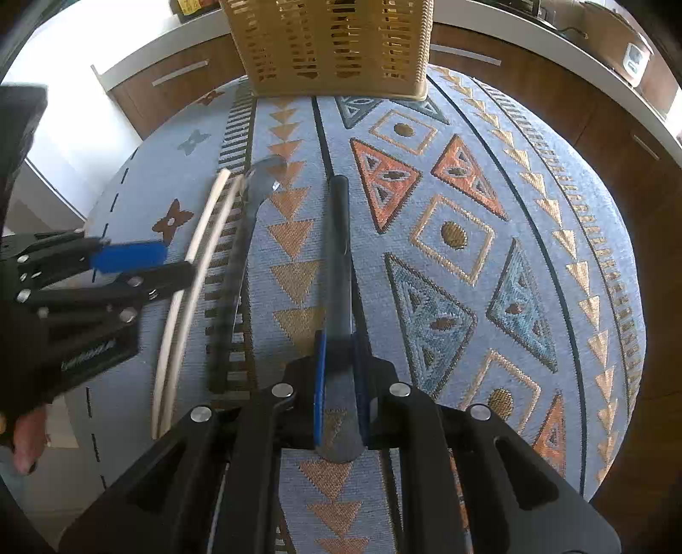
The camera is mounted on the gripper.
The dark-handled utensil at 340,256 lies at roughly 14.6cm from the camera.
From the lens, the steel spoon at 252,205 is about 16.7cm away.
The straight-line distance between the spot at 472,136 and the steel spoon at 252,205 is 18.7cm.
Looking at the spot at 512,370 and the spot at 536,232, the camera sits closer to the spot at 512,370.
The depth of the spot at 475,408 is 6.6cm.
